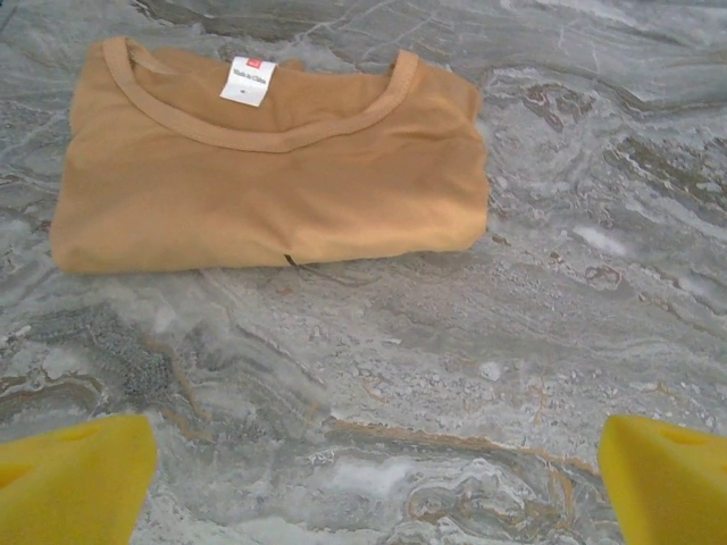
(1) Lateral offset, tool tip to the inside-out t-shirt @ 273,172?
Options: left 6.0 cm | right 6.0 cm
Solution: left 6.0 cm
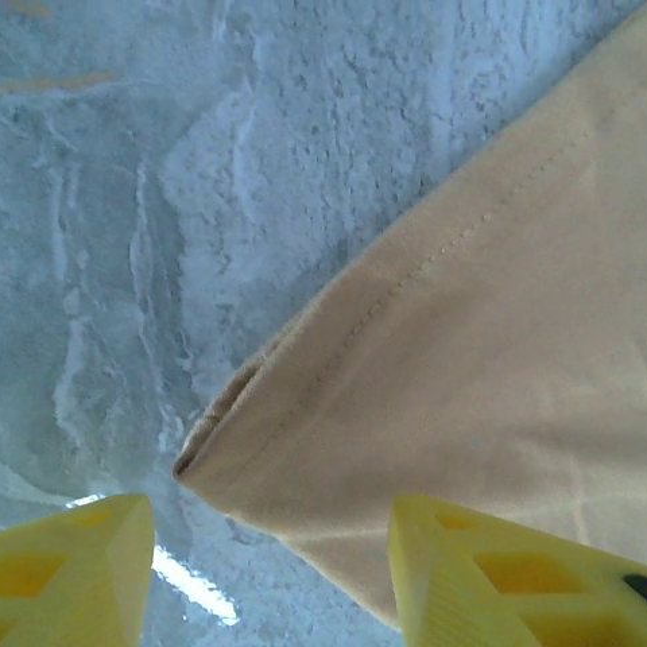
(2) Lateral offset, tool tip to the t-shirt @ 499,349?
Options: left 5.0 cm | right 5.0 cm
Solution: right 5.0 cm
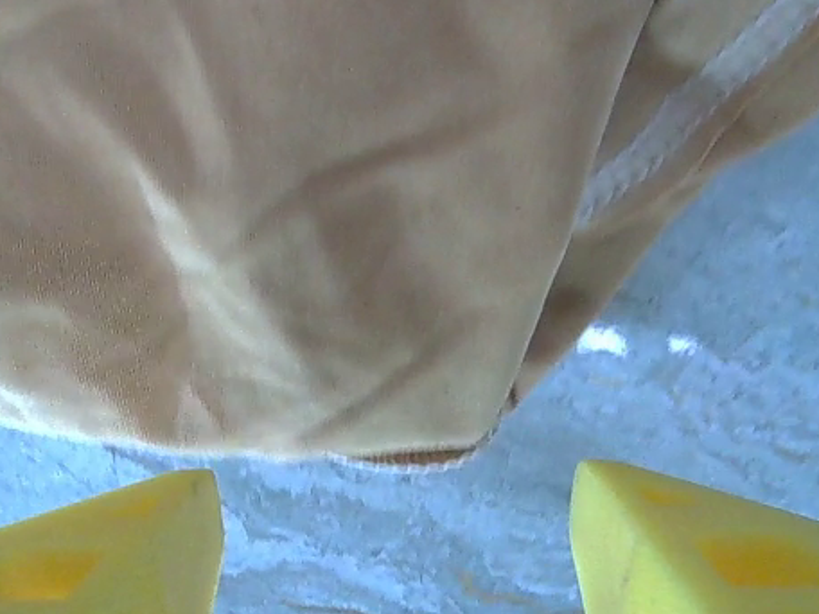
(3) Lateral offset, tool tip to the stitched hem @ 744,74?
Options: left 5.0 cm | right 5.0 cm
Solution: right 5.0 cm
